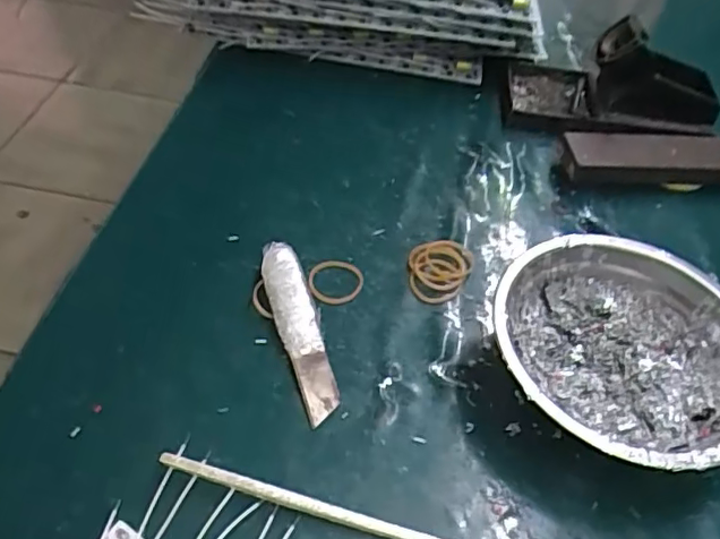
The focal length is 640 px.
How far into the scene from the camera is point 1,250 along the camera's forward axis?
1366mm

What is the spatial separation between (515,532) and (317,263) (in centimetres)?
17.3

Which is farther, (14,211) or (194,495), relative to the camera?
(14,211)

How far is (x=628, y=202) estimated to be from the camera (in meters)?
0.41

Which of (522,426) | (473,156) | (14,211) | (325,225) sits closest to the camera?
(522,426)

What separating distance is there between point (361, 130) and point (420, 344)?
0.584 feet

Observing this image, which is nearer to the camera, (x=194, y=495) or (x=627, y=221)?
(x=194, y=495)

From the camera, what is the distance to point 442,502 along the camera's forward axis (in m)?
0.28

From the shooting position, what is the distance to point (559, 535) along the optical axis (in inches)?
10.84

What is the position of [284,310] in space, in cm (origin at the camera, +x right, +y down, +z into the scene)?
(-3.9, 2.1, 33.4)

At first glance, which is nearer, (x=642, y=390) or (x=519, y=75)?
(x=642, y=390)

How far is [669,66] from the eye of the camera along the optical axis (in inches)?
16.28

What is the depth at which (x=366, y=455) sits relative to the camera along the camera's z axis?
294 mm

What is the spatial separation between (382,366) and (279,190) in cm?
15.4

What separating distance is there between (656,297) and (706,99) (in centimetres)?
17.6

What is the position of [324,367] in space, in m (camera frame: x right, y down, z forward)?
(-0.018, 0.049, 0.321)

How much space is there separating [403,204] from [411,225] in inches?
0.88

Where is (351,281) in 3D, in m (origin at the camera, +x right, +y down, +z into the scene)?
(-0.005, 0.007, 0.362)

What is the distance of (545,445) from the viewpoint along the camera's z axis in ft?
0.99

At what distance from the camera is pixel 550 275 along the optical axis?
0.34m

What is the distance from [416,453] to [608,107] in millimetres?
294

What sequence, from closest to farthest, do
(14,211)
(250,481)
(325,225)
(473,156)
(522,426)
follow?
(250,481), (522,426), (325,225), (473,156), (14,211)

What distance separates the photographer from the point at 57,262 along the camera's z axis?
135.8cm
